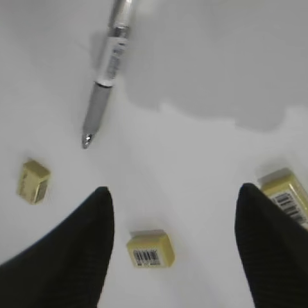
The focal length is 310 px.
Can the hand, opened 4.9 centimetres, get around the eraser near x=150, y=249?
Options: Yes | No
Yes
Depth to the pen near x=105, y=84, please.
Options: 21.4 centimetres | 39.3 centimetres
21.4 centimetres
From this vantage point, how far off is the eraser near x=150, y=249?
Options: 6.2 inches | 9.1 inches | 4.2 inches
9.1 inches
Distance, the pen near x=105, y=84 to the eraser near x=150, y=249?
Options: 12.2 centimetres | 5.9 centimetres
12.2 centimetres
